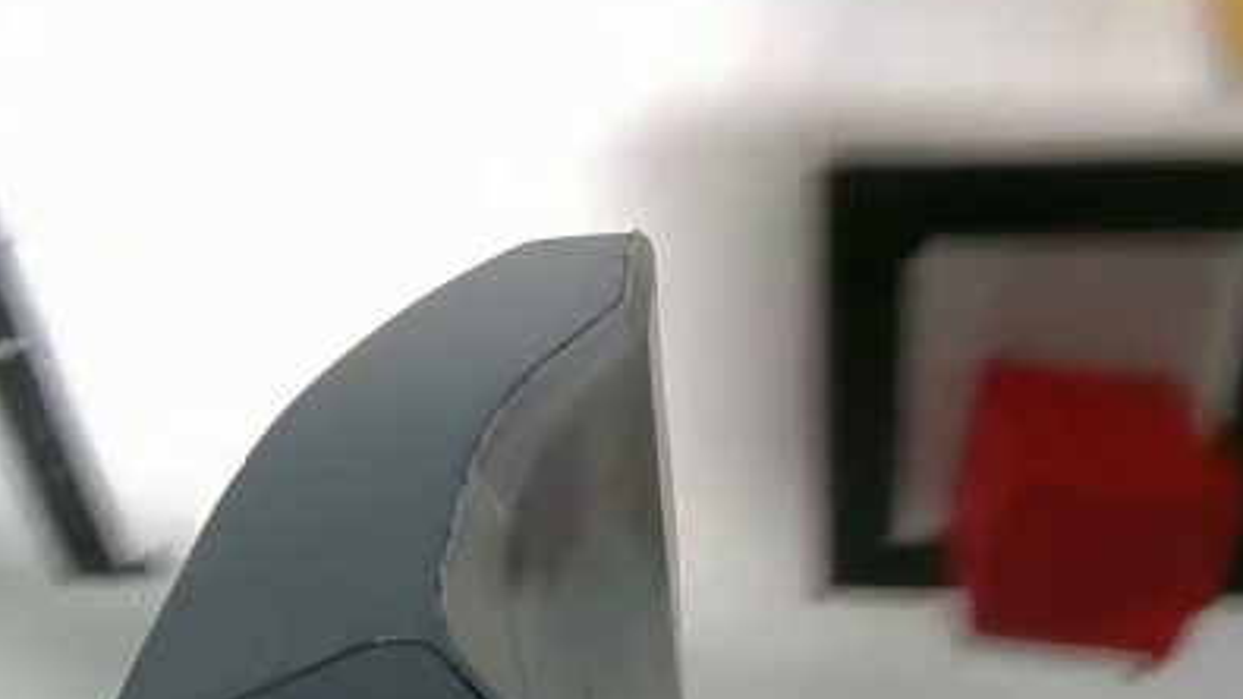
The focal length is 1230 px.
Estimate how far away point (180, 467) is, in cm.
28.5
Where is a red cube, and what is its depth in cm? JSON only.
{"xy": [1099, 514], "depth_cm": 21.1}
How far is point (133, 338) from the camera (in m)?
0.266
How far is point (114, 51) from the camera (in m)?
0.231
